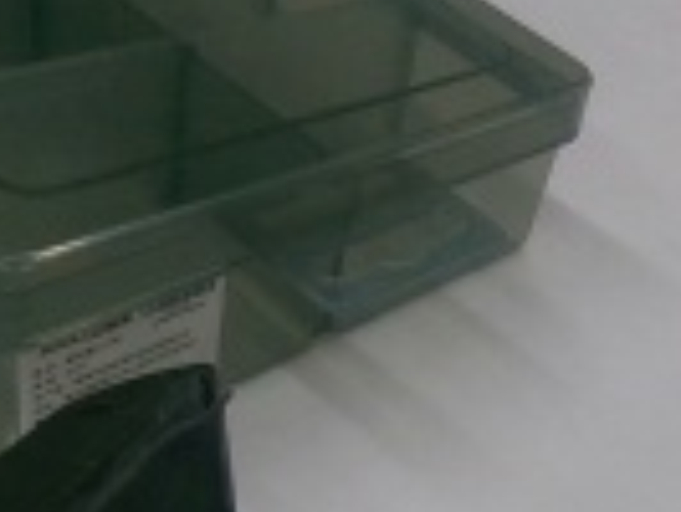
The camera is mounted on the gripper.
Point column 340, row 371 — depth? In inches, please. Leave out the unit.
8.8
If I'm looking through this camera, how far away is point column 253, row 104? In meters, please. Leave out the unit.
0.214
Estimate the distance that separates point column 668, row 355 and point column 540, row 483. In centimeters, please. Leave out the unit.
5.4
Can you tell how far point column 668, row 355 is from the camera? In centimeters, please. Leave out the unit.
24.0
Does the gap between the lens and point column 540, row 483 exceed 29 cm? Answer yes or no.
No.
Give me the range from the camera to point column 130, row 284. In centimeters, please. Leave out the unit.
17.6
